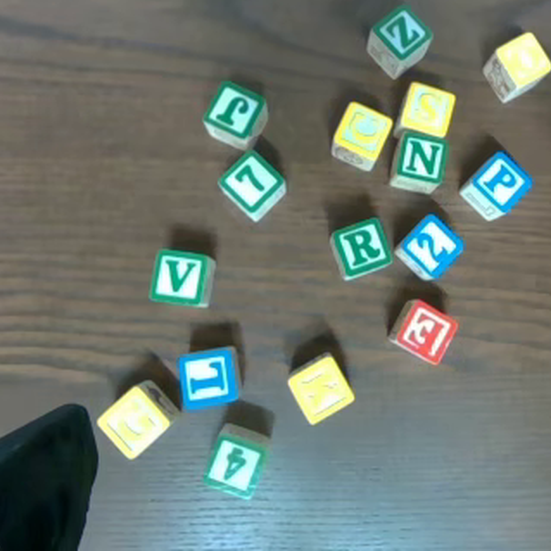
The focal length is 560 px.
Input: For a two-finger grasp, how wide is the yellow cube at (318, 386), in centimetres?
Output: 3.0 centimetres
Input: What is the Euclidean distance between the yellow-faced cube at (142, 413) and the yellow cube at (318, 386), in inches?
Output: 4.0 inches
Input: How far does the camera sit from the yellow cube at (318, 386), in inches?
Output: 13.0 inches
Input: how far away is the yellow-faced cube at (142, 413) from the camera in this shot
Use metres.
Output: 0.318 metres
